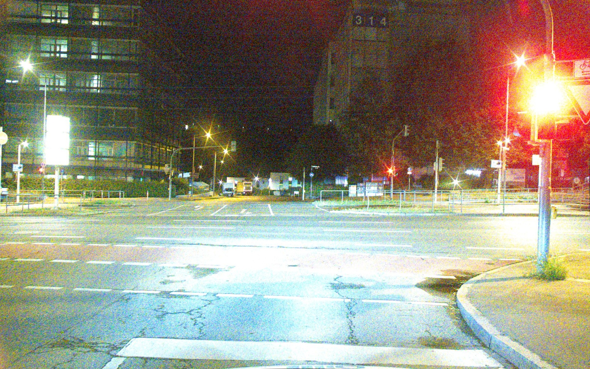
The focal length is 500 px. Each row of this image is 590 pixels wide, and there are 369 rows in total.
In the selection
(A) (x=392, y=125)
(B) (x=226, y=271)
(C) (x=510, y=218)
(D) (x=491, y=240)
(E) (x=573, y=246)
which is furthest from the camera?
(A) (x=392, y=125)

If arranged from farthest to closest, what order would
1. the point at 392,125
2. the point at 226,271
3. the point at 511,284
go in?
the point at 392,125
the point at 226,271
the point at 511,284

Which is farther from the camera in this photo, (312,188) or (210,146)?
(312,188)

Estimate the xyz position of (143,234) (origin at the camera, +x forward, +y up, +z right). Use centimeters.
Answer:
(1458, -149, -458)

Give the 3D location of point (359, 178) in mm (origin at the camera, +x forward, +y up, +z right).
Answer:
(61393, 314, 7386)

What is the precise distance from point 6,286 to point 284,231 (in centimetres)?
989

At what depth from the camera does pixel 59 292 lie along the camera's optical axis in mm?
6842

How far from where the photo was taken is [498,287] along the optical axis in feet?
25.5

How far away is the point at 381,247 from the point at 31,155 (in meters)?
56.4

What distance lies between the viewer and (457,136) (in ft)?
174

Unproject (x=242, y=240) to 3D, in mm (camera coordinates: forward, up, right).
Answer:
(13505, -1540, -1561)

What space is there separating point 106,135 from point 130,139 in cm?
265

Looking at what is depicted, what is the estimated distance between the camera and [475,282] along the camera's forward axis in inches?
326

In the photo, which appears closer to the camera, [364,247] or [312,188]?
[364,247]

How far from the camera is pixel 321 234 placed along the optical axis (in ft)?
51.1

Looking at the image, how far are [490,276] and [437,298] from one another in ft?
7.17

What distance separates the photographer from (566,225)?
18.9 m

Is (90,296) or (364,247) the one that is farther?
(364,247)

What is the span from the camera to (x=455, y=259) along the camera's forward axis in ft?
36.3

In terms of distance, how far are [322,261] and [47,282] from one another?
501 centimetres

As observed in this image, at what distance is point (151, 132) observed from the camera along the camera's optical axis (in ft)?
208

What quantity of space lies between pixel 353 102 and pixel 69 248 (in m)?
44.1

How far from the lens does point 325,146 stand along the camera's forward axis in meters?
58.3
